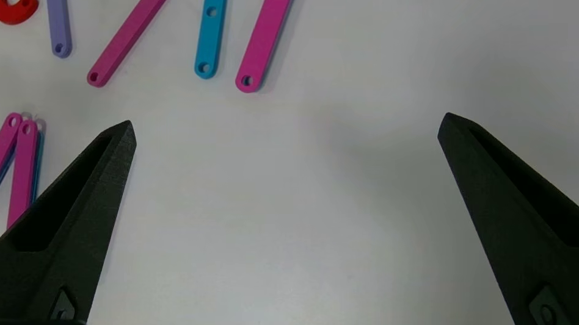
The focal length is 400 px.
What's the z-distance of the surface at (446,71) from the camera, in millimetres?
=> 293 mm
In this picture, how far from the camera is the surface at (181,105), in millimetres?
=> 333 mm
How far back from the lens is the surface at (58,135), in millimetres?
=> 356 mm
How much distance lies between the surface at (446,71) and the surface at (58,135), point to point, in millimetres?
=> 338 mm
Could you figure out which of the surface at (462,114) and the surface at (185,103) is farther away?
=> The surface at (185,103)
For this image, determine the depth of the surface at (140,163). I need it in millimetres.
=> 333 mm
